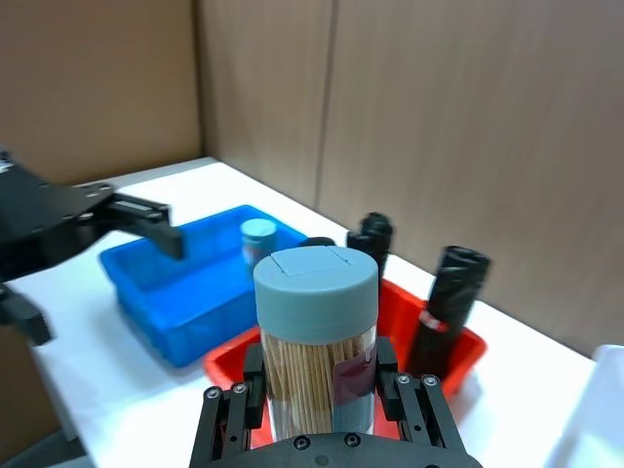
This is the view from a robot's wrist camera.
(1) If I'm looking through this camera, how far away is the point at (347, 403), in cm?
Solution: I'd estimate 13.7 centimeters.
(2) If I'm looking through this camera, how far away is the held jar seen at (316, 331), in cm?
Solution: I'd estimate 12.4 centimeters.
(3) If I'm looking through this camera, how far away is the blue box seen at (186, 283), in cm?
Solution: I'd estimate 54.7 centimeters.
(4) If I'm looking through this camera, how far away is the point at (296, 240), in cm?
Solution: I'd estimate 54.8 centimeters.
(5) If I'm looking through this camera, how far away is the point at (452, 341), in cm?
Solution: I'd estimate 38.5 centimeters.
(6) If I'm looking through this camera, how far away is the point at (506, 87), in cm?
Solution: I'd estimate 45.6 centimeters.
